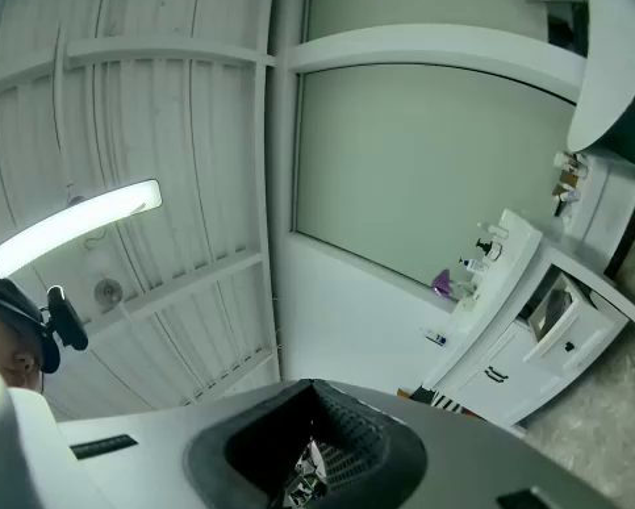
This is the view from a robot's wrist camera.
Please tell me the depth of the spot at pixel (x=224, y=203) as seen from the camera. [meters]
I'd say 1.73 m.
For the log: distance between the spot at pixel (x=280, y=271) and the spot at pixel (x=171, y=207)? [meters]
roughly 1.30 m
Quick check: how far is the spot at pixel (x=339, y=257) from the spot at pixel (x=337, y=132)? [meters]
approx 1.01 m
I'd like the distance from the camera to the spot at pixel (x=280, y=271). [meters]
That's 2.27 m.
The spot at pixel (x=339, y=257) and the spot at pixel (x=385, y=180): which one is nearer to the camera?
The nearer one is the spot at pixel (x=385, y=180).
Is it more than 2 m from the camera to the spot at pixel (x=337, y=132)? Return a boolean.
false
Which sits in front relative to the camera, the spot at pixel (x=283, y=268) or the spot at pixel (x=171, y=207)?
The spot at pixel (x=171, y=207) is in front.
